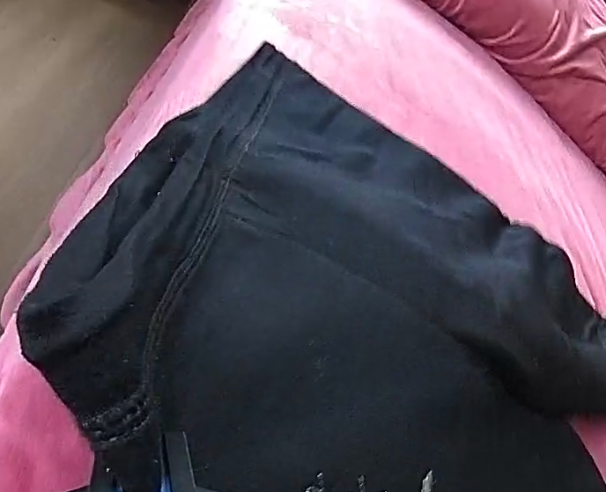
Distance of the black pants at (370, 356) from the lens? 20.4 cm
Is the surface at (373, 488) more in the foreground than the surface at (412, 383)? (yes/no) Yes
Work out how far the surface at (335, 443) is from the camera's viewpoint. 17.3 cm
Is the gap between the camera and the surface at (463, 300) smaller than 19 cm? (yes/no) No
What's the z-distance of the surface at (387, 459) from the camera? 18.1 cm
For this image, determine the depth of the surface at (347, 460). 17.1 cm
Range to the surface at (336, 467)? 16.7 cm
